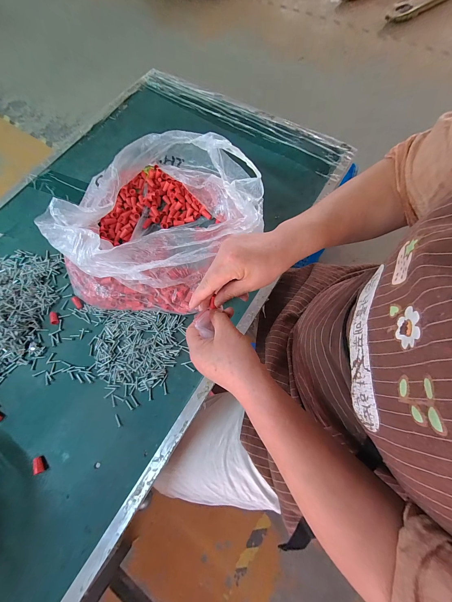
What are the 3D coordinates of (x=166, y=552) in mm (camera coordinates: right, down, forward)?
(-220, 935, 881)

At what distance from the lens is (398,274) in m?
0.211

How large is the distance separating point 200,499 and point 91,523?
158 millimetres

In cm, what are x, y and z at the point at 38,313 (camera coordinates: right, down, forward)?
(-34.0, 2.3, 43.0)

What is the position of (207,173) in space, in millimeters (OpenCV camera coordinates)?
(-39, -266, 495)

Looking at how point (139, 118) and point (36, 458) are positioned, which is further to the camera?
point (139, 118)

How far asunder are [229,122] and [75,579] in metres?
0.893

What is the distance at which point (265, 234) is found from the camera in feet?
1.006

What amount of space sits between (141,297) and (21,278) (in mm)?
246

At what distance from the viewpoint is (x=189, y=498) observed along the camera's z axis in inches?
15.50

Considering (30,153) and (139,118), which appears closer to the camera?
(139,118)

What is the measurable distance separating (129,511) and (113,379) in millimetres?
185

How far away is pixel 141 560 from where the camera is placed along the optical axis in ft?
2.781

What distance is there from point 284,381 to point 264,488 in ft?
0.520

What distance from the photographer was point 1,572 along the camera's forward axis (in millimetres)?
314

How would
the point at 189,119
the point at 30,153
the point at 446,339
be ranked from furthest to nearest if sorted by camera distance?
1. the point at 30,153
2. the point at 189,119
3. the point at 446,339

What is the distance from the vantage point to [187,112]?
611mm

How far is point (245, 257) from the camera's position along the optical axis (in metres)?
0.268

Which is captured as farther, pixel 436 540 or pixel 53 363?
pixel 53 363

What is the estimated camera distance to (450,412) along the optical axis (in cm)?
13.9

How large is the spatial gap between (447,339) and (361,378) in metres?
0.092

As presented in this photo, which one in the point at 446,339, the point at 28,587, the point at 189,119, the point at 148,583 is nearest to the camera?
the point at 446,339

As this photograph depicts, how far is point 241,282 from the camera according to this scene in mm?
290
